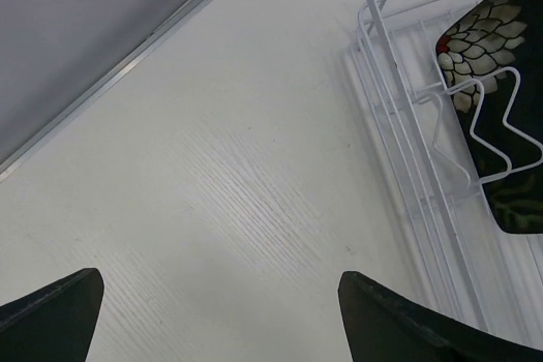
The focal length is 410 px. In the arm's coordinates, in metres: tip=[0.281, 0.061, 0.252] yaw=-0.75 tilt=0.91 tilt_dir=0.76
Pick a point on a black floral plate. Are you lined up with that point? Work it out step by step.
Black floral plate: pixel (519, 29)
Spot straight below the gripper: (211, 257)
Offset right in the picture ≈ 0.226 m
Offset up in the picture ≈ 0.175 m
Picture right, in the arm's axes = (cos(yaw), sin(yaw)) = (cos(-0.75), sin(-0.75)) = (0.732, -0.682)
Picture up, in the arm's axes = (-sin(yaw), cos(yaw)) = (0.682, 0.732)
Move = offset right * picture right + offset up * picture up = 0.226 * (0.732, -0.682) + 0.175 * (0.682, 0.732) = (0.285, -0.026) m
Goal = tip + move = (0.281, 0.061) + (0.285, -0.026) = (0.566, 0.035) m
Length of the move = sqrt(0.285^2 + (-0.026)^2) = 0.286 m
Lined up (within 0.02 m)? 0.286 >= 0.02, so no
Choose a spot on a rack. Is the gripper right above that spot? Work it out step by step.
Rack: pixel (501, 282)
Spot straight below the gripper: (211, 257)
Offset right in the picture ≈ 0.289 m
Offset up in the picture ≈ -0.024 m
Picture right, in the arm's axes = (cos(yaw), sin(yaw)) = (cos(-0.75), sin(-0.75)) = (0.732, -0.682)
Picture up, in the arm's axes = (-sin(yaw), cos(yaw)) = (0.682, 0.732)
Move = offset right * picture right + offset up * picture up = 0.289 * (0.732, -0.682) + (-0.024) * (0.682, 0.732) = (0.195, -0.215) m
Goal = tip + move = (0.281, 0.061) + (0.195, -0.215) = (0.476, -0.154) m
Length of the move = sqrt(0.195^2 + (-0.215)^2) = 0.290 m
Lined up (within 0.02 m)? 0.290 >= 0.02, so no
